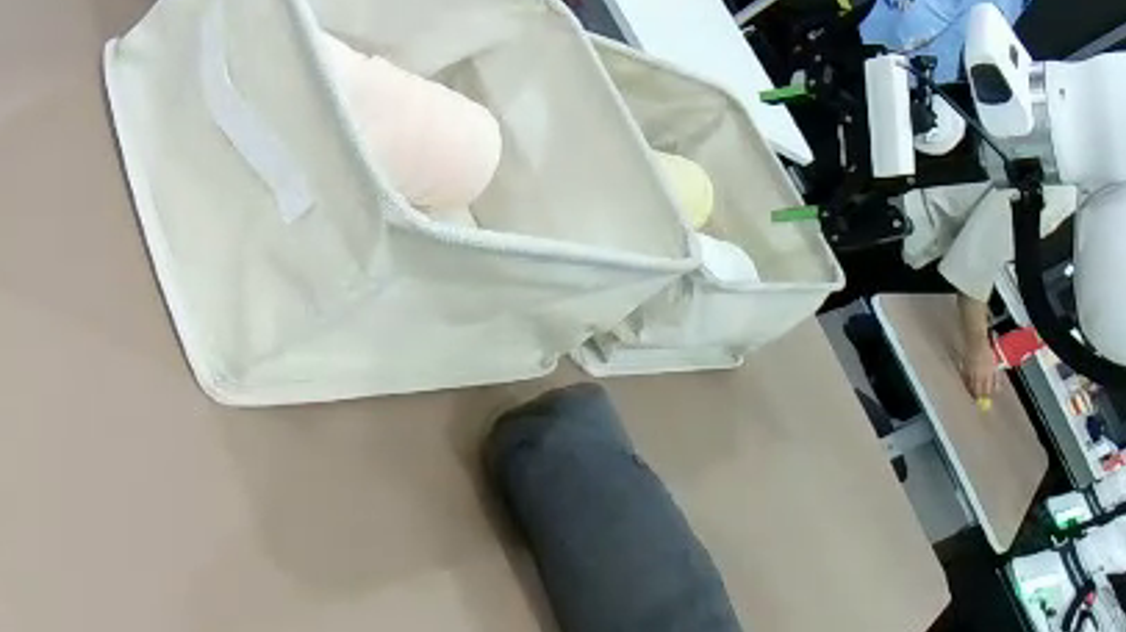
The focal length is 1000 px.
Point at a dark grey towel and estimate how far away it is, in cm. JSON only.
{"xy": [628, 575], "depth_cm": 50.8}
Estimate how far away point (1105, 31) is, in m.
3.670
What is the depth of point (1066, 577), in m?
2.080
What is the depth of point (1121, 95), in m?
0.571
